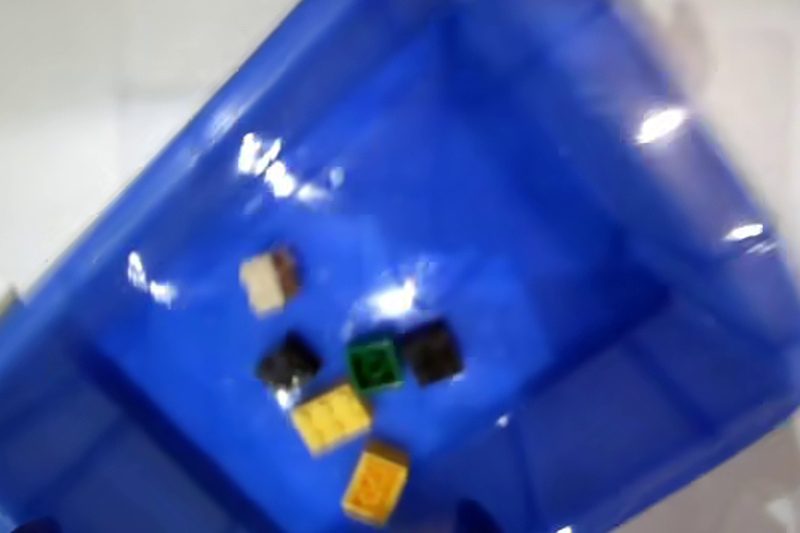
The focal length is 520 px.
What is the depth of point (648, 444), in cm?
12.3
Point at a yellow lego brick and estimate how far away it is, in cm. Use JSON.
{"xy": [328, 420], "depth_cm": 17.6}
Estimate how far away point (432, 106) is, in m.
0.155
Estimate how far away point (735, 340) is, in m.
0.126
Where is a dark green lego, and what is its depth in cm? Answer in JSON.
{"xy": [374, 364], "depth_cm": 17.3}
